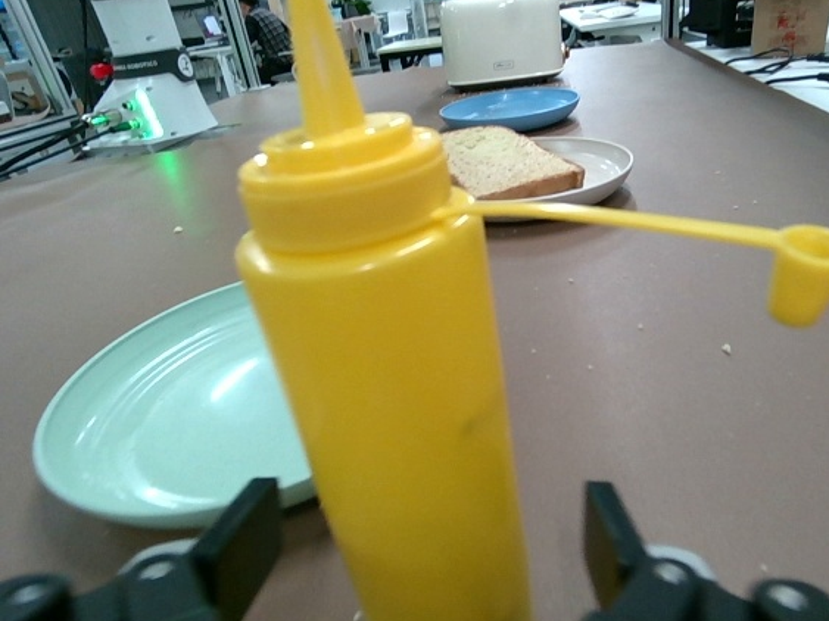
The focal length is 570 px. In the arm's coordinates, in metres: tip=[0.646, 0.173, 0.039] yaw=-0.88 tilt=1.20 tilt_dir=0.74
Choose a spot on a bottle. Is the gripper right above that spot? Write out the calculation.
Bottle: at (396, 420)
Where the gripper would land: (460, 596)
Gap right in the image: about 0.003 m
Gap up in the image: about -0.034 m (measured in the arm's xy plane; from this camera angle, the point appears above the landing spot)
Image right, in the arm's axes = (cos(yaw), sin(yaw)) = (cos(-0.88), sin(-0.88)) = (0.637, -0.771)
Image up, in the arm's axes = (-sin(yaw), cos(yaw)) = (0.771, 0.637)
Move = gap right * image right + gap up * image up = 0.003 * (0.637, -0.771) + (-0.034) * (0.771, 0.637) = (-0.024, -0.024) m
Target = tip + move = (0.646, 0.173) + (-0.024, -0.024) = (0.622, 0.149) m
Distance to move = sqrt((-0.024)^2 + (-0.024)^2) = 0.034 m
Lined up (within 0.02 m)? 0.034 >= 0.02, so no
